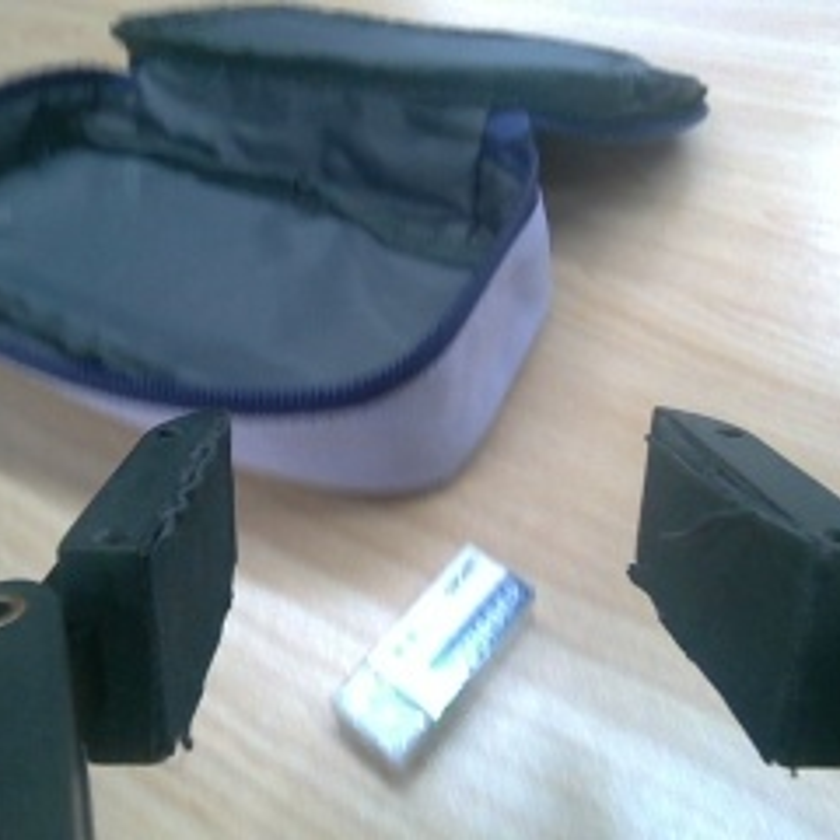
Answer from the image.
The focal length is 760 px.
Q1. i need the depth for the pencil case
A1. ~25.1 centimetres

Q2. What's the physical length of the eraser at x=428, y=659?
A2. ~4.4 centimetres

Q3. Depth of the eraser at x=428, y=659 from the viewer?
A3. ~14.6 centimetres

